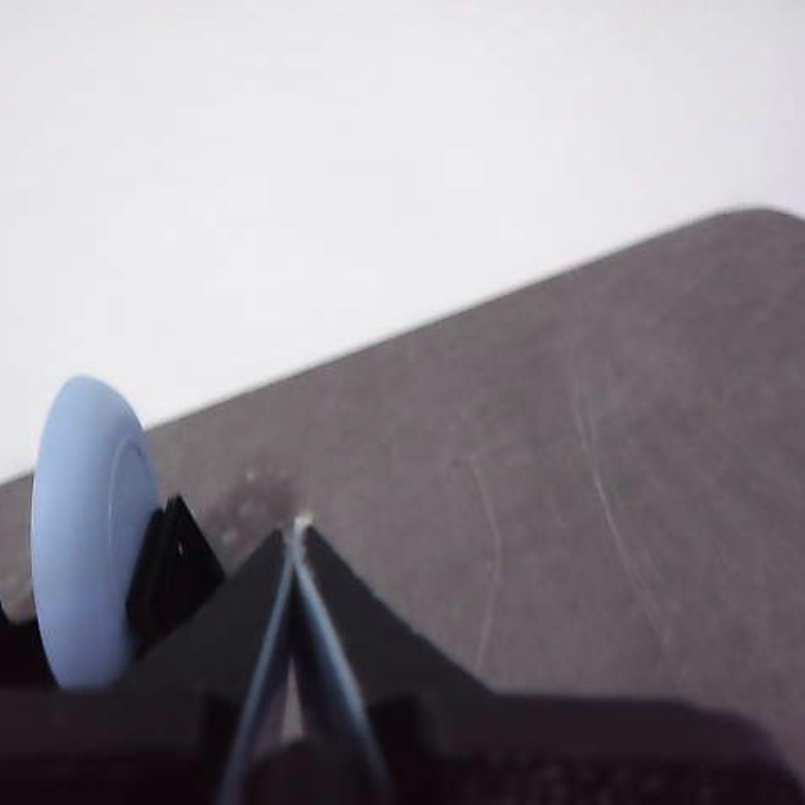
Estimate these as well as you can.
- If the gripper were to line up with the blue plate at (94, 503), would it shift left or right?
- left
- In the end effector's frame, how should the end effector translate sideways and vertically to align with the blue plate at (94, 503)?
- left by 0.107 meters, down by 0.126 meters
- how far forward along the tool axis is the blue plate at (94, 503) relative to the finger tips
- 0.242 meters
